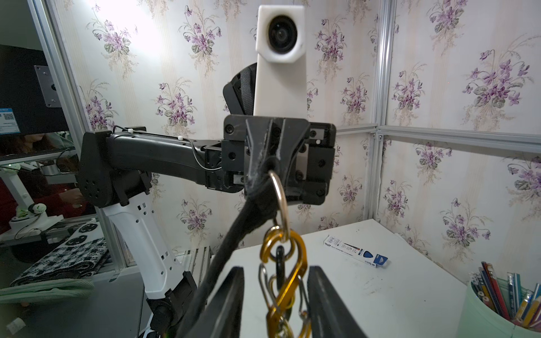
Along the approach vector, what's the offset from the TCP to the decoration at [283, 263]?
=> Approx. 0.006 m.
